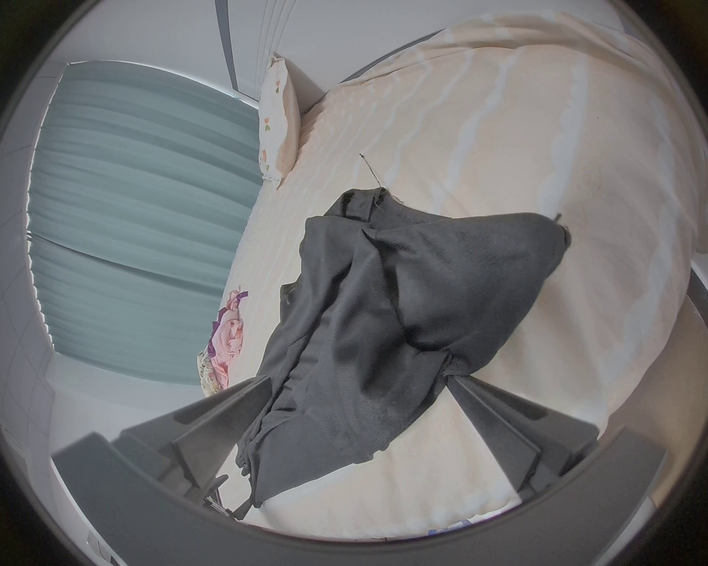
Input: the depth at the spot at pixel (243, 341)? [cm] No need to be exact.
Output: 49 centimeters, roughly.
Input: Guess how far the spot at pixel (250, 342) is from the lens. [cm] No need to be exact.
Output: It's 42 centimeters away.
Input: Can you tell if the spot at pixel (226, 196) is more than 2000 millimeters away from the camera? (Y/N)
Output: N.
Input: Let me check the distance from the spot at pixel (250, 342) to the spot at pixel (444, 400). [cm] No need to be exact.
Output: Estimated: 46 centimeters.
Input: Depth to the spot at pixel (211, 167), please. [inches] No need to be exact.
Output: About 43 inches.
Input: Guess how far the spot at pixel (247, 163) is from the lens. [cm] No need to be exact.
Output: About 121 centimeters.
